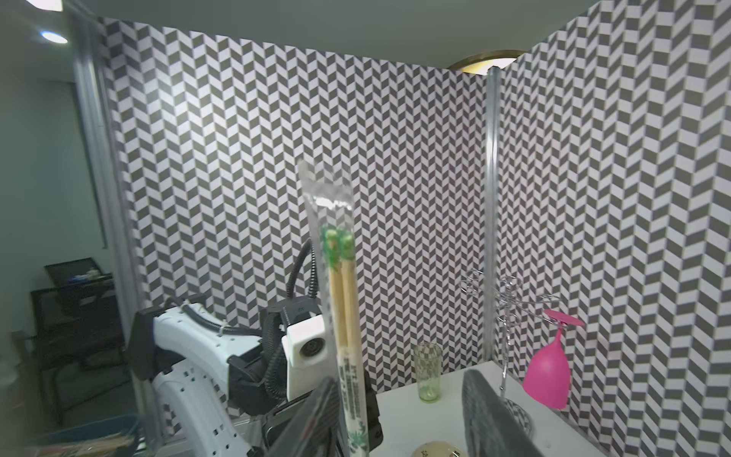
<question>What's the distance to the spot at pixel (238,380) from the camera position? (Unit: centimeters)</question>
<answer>28.5 cm</answer>
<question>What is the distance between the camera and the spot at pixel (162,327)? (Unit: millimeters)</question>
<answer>381 mm</answer>
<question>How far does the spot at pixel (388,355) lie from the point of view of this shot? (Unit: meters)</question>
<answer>0.810 m</answer>
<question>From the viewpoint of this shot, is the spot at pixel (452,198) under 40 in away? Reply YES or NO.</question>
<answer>YES</answer>
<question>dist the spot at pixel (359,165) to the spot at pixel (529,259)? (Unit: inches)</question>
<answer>21.1 in</answer>
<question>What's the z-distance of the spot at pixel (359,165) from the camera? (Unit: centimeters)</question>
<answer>71.5 cm</answer>
